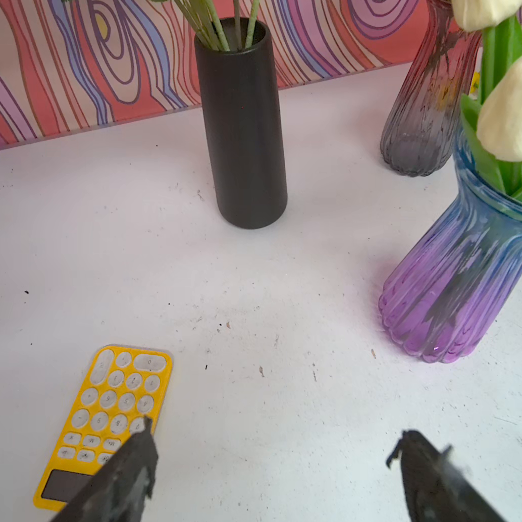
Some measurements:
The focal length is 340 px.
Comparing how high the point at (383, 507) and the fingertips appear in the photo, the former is lower.
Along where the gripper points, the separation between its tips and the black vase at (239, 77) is 28.2 centimeters.
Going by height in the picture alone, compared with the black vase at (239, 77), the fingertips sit lower.
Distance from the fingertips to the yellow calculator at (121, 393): 30.3 centimeters.
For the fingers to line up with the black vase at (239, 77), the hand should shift 3.1 centimeters to the left.
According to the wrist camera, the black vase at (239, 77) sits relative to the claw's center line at 8.8 centimeters up.
